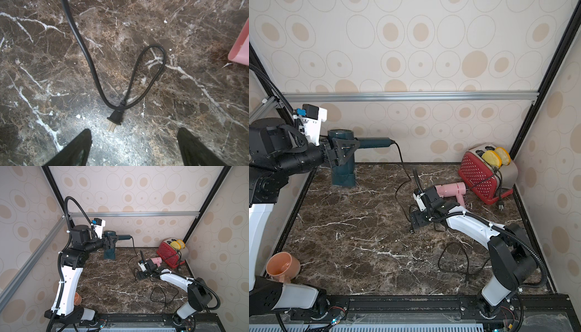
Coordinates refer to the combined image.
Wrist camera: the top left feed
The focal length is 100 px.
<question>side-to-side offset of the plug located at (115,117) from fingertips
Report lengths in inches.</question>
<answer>left: 1.5 inches</answer>
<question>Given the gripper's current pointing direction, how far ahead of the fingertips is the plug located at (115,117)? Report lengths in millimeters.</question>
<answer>71 millimeters</answer>
